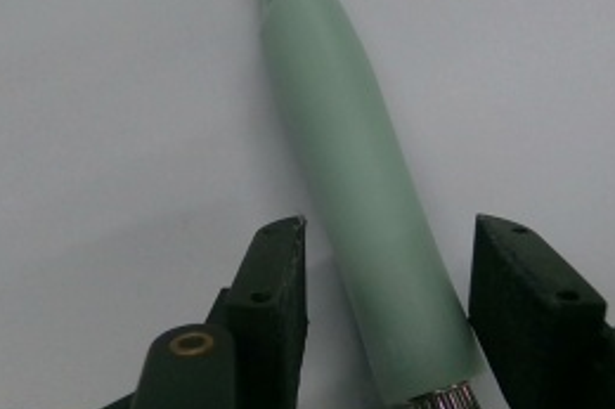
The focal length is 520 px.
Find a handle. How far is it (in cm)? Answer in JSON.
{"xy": [403, 299], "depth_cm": 10.1}
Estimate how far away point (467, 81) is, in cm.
14.2
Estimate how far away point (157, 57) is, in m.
0.14
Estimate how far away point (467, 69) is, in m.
0.14
